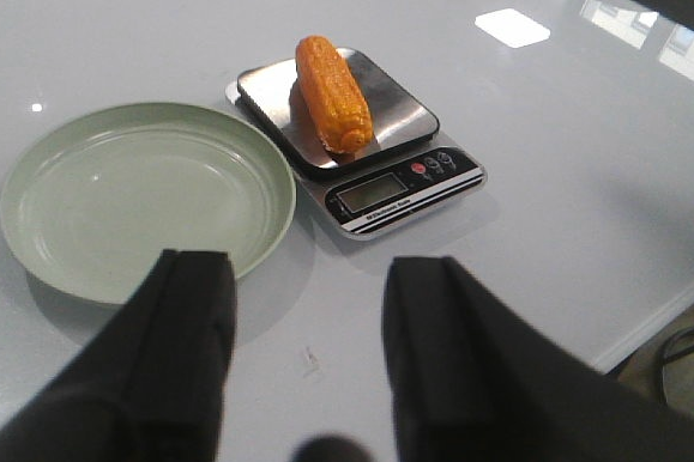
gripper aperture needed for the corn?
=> 42 millimeters
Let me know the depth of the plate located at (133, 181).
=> 445 millimeters
